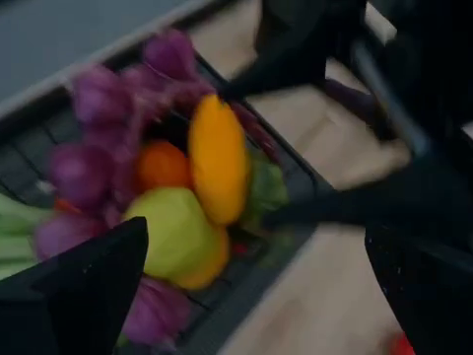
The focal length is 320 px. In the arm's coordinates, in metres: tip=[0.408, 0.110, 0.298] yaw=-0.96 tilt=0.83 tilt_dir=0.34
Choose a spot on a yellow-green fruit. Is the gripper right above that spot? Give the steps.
Yellow-green fruit: pixel (168, 234)
Where the gripper would land: (171, 302)
Error right in the picture ≈ -0.022 m
Error up in the picture ≈ 0.037 m
Picture right, in the arm's axes = (cos(yaw), sin(yaw)) = (cos(-0.96), sin(-0.96)) = (0.574, -0.819)
Picture up, in the arm's axes = (-sin(yaw), cos(yaw)) = (0.819, 0.574)
Move = error right × picture right + error up × picture up = -0.022 × (0.574, -0.819) + 0.037 × (0.819, 0.574) = (0.018, 0.039) m
Target = tip + move = (0.408, 0.110) + (0.018, 0.039) = (0.426, 0.149) m
Length of the move = √(0.018² + 0.039²) = 0.043 m
Lined up (within 0.02 m)? 0.043 ≥ 0.02, so no
